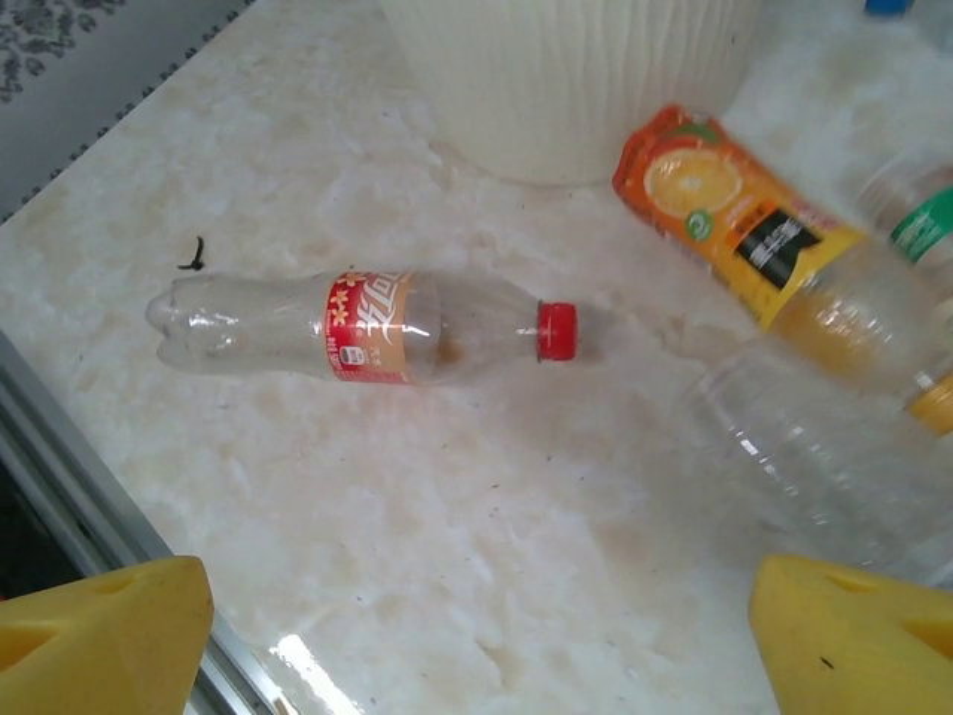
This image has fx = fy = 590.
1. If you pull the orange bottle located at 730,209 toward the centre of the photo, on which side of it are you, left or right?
left
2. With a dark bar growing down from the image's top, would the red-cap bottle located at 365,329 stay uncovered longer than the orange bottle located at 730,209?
yes
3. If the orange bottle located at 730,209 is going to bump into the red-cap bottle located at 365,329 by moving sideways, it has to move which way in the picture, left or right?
left
